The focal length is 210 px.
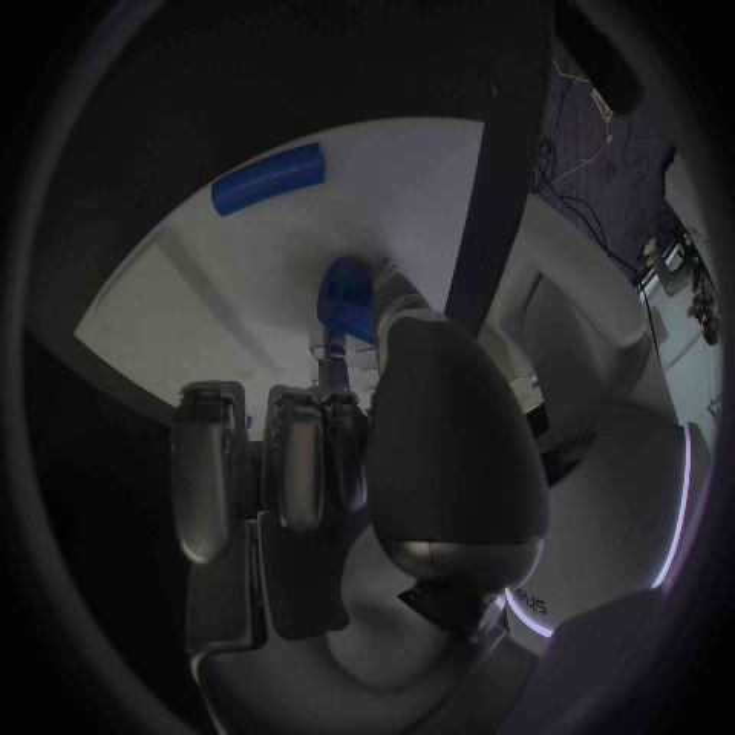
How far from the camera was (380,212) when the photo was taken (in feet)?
0.32

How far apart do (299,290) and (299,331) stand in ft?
0.12

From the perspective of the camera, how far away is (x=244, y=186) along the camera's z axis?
2.55 inches

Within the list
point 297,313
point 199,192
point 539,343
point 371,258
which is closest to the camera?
point 199,192

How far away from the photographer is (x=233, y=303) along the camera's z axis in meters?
0.13

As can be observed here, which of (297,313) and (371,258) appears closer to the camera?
(371,258)

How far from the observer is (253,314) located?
0.14m

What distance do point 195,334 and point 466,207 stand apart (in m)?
0.21

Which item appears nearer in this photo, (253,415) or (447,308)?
(447,308)

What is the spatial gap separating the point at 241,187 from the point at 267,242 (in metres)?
0.04

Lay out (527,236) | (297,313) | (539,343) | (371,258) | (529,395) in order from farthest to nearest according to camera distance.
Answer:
(529,395) > (539,343) > (527,236) > (297,313) > (371,258)

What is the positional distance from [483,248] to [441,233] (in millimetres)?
38

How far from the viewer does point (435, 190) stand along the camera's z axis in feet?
0.30

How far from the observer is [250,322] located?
0.14 meters

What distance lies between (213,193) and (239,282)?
5.7 centimetres

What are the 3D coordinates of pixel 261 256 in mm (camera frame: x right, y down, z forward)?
(-59, -52, 106)

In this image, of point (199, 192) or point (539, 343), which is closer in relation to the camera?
point (199, 192)

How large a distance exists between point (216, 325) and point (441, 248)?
16.8cm

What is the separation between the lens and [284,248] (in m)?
0.11

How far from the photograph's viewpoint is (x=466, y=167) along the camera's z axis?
79mm

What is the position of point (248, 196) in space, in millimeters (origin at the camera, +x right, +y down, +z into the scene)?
(-48, -57, 68)

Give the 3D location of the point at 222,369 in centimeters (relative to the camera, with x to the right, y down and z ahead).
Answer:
(-13.6, 0.2, 17.5)

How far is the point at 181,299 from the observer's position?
108 mm
